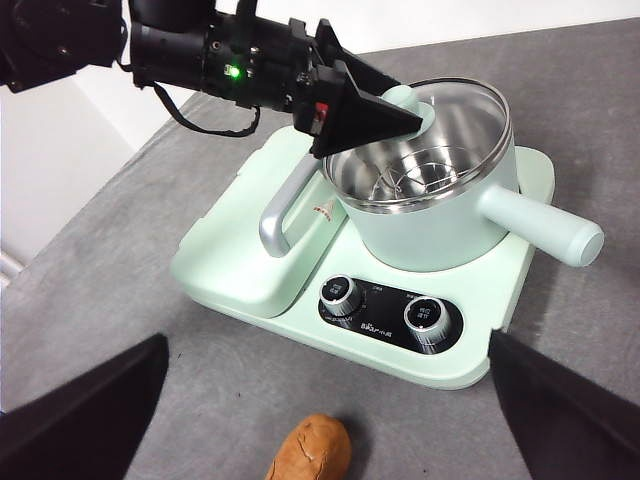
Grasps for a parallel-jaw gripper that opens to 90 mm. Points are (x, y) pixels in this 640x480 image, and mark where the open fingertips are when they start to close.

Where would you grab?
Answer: [[317, 280], [371, 319]]

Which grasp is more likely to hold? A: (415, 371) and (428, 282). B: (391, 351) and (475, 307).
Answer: B

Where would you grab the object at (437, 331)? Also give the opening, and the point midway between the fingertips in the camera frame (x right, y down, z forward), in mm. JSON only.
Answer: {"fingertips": [[398, 337], [461, 310]], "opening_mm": 55, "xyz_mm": [81, 68, 360]}

